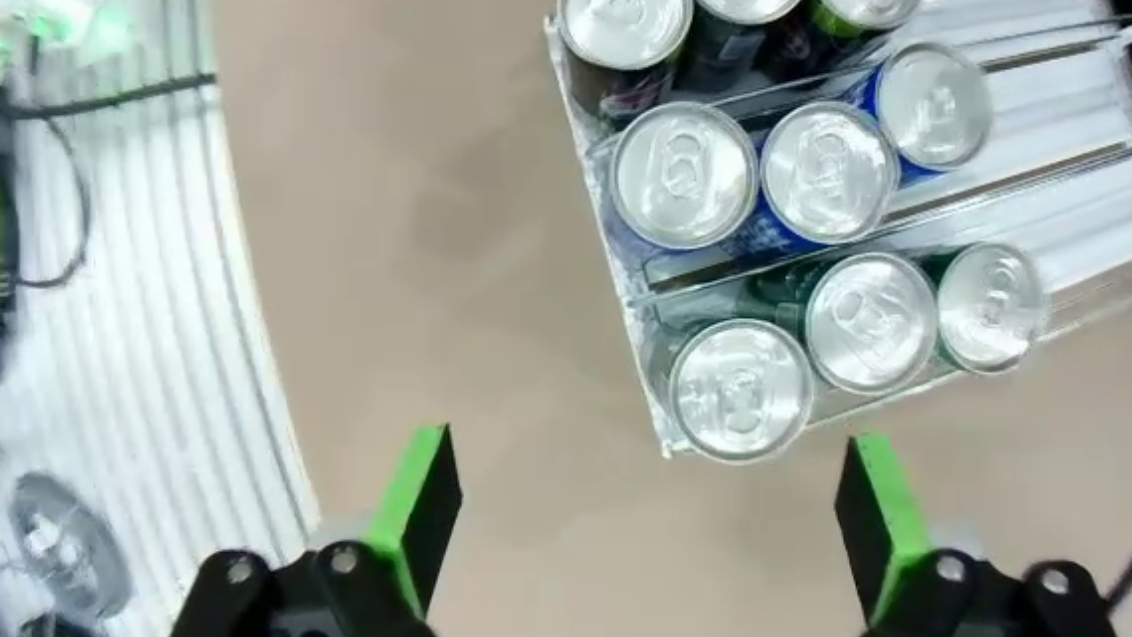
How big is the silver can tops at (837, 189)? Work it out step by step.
Actual span: about 5.0 cm
Edges: (792, 114), (864, 233)
Span in the image = sqrt((864 - 792)^2 + (233 - 114)^2) = 139 px
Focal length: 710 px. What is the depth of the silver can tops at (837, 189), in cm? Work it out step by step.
Depth = focal length * actual span / span in the image = 710 * 5.0 / 139 = 25.5 cm
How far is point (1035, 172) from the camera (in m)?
0.397
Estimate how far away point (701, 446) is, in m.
0.243
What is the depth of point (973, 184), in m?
0.394
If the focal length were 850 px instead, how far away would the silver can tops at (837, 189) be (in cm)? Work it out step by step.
Depth = focal length * actual span / span in the image = 850 * 5.0 / 139 = 30.6 cm
